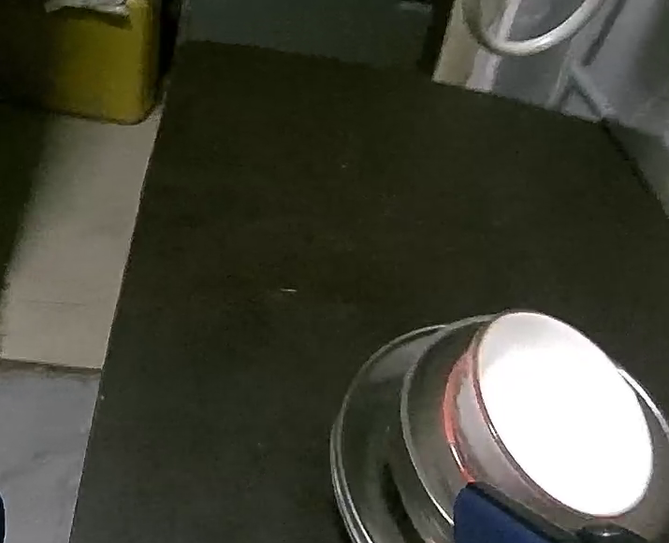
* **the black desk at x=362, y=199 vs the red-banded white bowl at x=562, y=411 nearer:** the red-banded white bowl
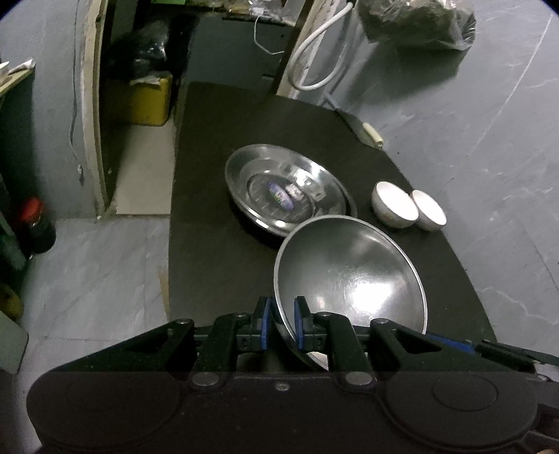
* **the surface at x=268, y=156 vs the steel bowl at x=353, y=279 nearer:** the steel bowl at x=353, y=279
